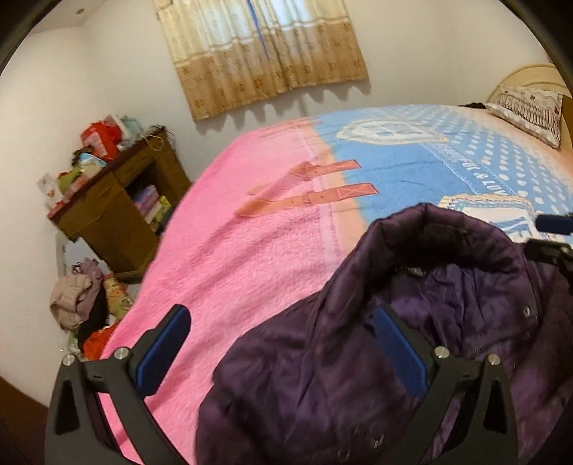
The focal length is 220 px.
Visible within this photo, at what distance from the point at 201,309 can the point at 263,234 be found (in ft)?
0.442

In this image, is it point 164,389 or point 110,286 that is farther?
point 110,286

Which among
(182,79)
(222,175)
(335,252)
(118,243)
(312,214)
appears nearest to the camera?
(335,252)

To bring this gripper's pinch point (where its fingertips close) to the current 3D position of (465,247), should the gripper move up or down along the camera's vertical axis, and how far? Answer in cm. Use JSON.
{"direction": "up", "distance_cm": 3.2}

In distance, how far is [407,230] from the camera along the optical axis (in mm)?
157

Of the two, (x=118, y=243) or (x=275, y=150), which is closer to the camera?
(x=275, y=150)

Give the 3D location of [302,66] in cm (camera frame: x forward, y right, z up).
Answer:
(110.1, 15.2, 119.7)

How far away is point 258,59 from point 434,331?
163.5cm

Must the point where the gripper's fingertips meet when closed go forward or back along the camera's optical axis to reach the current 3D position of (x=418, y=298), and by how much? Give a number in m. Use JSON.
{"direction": "forward", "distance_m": 0.025}

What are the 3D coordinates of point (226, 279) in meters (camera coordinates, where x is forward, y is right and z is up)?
(0.264, -0.066, -0.043)

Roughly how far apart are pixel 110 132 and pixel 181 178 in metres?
0.730

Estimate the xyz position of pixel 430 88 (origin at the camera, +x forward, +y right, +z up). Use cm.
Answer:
(109.0, 120.3, 124.5)

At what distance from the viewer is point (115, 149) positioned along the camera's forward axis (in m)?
1.151

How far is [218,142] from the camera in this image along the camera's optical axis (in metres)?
1.543

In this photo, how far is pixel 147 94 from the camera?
3.888 ft

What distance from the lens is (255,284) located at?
249 mm

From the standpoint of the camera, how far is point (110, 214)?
89.0cm

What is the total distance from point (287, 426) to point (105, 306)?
49.49 inches

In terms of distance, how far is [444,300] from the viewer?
14.6 cm

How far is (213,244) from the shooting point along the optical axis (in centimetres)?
31.7

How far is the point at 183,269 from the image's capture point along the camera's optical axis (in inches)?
11.58

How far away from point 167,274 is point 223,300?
4.72 inches

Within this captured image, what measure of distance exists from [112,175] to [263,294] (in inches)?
47.62

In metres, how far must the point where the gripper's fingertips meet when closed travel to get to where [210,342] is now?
0.121

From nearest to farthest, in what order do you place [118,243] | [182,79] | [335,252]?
[335,252] < [118,243] < [182,79]

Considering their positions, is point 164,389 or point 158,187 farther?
point 158,187

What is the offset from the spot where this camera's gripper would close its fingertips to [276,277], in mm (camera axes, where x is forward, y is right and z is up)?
(122, -3, -3)
